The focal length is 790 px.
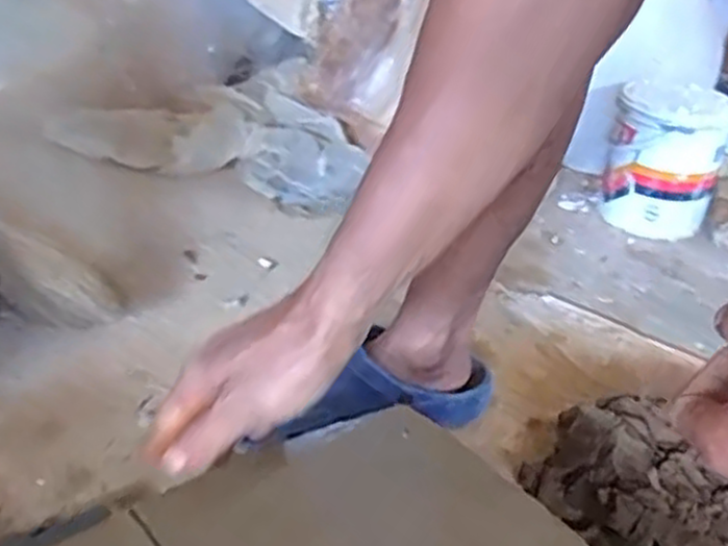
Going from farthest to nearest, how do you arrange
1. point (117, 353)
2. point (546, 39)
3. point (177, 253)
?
point (177, 253) > point (117, 353) > point (546, 39)

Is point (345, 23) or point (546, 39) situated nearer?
point (546, 39)

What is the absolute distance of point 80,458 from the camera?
0.77 metres

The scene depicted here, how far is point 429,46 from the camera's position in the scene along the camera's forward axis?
402 mm

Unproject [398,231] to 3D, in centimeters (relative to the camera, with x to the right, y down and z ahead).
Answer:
(1.9, -2.1, 41.6)

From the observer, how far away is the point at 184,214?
118.9 centimetres

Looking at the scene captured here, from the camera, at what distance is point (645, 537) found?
2.065 feet

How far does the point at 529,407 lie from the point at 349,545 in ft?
1.39

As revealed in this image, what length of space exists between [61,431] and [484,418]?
42.1 cm

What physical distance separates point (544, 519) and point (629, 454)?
0.763 feet

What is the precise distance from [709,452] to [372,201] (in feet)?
0.68

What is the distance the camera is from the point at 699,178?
1.12 metres

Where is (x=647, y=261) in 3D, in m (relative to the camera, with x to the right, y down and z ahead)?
(0.419, -0.018, 1.128)

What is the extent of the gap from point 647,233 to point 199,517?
0.90 meters

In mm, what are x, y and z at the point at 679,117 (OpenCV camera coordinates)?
(449, -220, 1091)

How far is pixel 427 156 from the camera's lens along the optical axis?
399 mm

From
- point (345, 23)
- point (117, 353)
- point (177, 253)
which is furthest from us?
point (345, 23)

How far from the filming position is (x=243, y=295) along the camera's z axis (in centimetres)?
98.9

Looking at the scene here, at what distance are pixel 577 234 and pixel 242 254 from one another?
0.49 metres

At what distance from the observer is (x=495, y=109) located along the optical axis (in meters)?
0.39

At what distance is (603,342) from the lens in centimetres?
93.3

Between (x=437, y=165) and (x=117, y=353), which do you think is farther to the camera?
(x=117, y=353)

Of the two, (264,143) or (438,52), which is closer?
(438,52)
